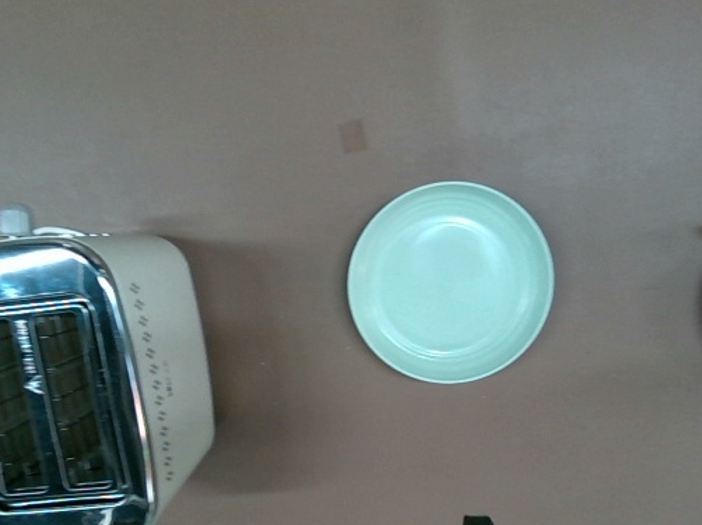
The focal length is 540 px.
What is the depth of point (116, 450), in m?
0.412
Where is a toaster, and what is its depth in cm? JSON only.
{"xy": [66, 341], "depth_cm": 41.1}
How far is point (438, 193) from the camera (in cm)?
52.6
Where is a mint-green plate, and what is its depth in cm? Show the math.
Position in the image: (452, 264)
Endpoints: (378, 355), (523, 210)
Apparent size = √((523 − 378)² + (355 − 210)²) = 205 px
True size ≈ 20.0 cm
Depth = focal length × true size / apparent size = 540 × 20.0 / 205 = 52.7 cm
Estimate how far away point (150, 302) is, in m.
0.446
